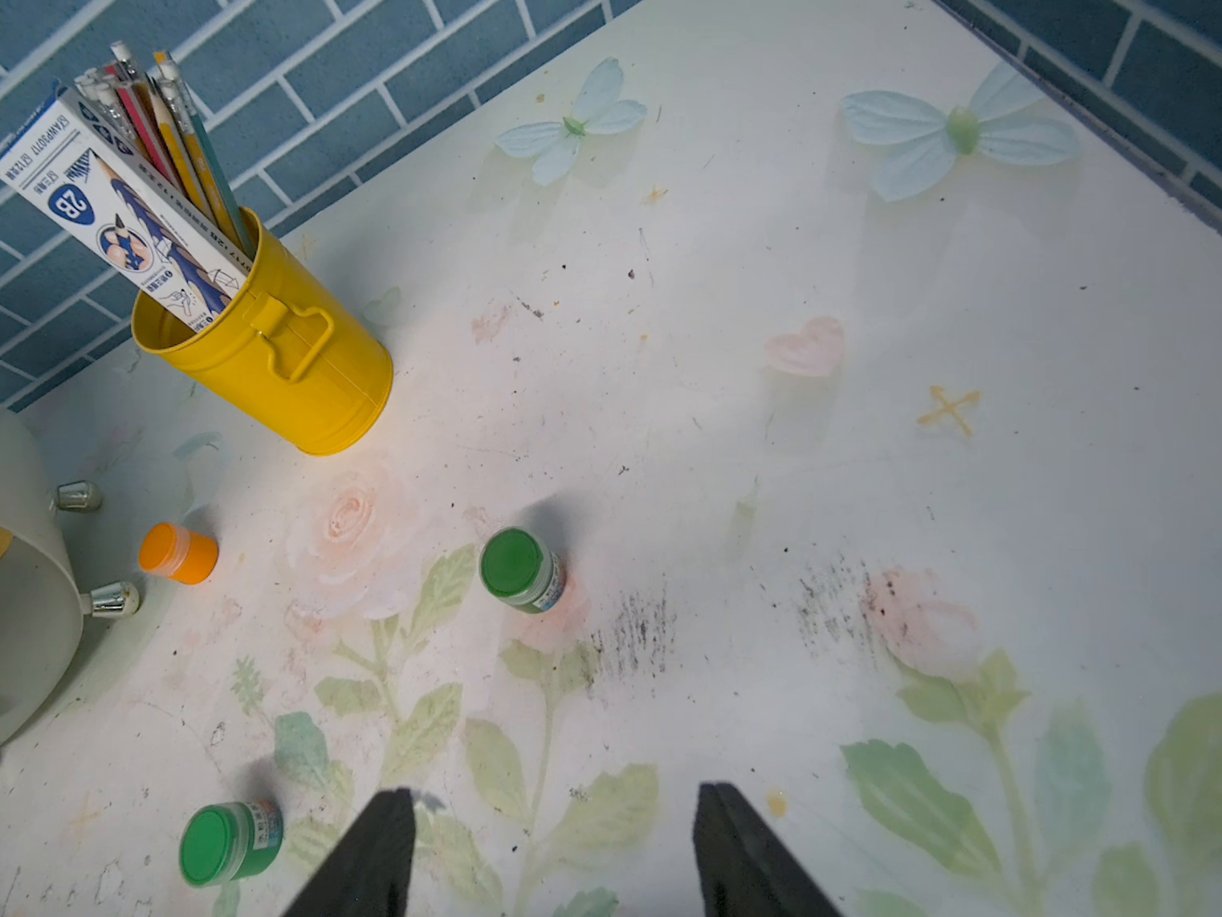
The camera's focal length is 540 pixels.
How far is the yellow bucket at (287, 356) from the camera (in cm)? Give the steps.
Real size ≈ 8.5 cm
Edges: (220, 395), (327, 291)
Size in pixels = √((327 − 220)² + (395 − 291)²) = 149 px
Distance = focal length × real size / size in pixels = 540 × 8.5 / 149 = 30.8 cm
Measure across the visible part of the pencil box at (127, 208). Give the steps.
Real size ≈ 5.1 cm
Edges: (92, 249), (159, 172)
Size in pixels = √((159 − 92)² + (249 − 172)²) = 102 px
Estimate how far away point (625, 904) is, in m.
0.222
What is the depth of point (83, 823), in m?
0.348
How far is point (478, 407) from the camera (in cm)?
34.7
